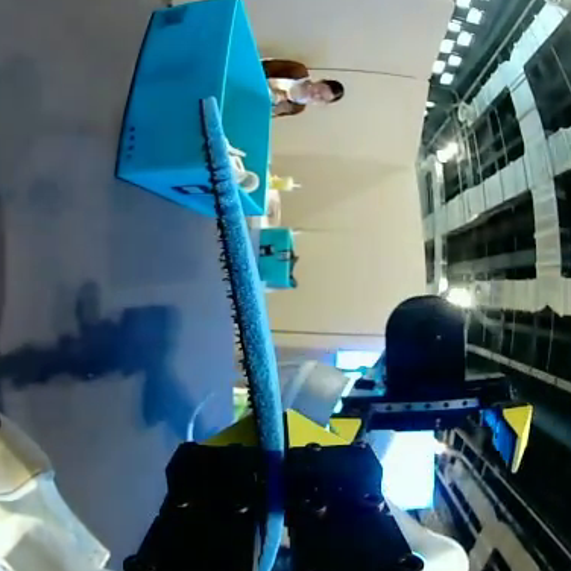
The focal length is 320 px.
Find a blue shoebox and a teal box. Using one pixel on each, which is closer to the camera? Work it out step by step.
Blue shoebox: pixel (275, 257), depth: about 174.3 cm
Teal box: pixel (198, 53), depth: about 33.2 cm
Comparison: 33.2 < 174.3
Answer: teal box
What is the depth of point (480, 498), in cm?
394.6
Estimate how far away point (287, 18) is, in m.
1.516
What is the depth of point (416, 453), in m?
1.624
